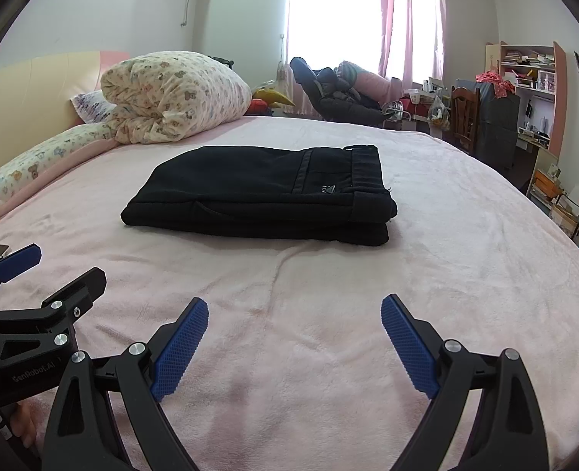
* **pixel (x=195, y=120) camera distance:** 645 mm.
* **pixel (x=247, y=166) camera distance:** 331 mm.
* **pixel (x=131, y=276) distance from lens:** 183 mm.
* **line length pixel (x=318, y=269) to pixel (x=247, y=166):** 197 mm.
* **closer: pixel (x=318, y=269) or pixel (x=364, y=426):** Pixel (x=364, y=426).
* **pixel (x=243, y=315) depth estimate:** 164 mm.
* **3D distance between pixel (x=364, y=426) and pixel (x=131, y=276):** 220 mm.
